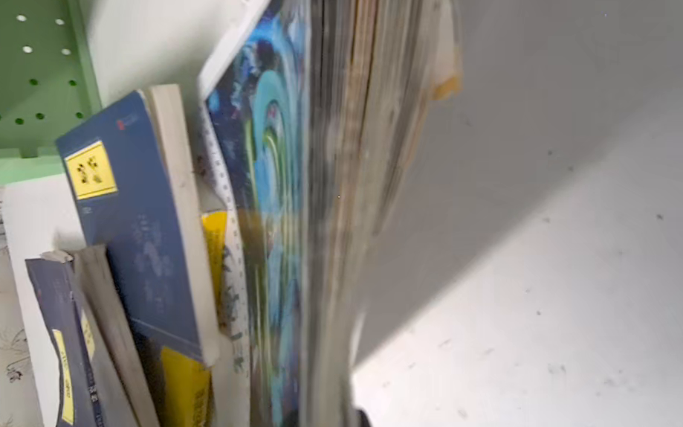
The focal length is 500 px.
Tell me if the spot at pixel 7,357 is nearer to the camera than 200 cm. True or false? True.
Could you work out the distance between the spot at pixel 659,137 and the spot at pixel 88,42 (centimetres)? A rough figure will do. 44 cm.
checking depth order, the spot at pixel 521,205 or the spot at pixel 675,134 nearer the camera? The spot at pixel 675,134.
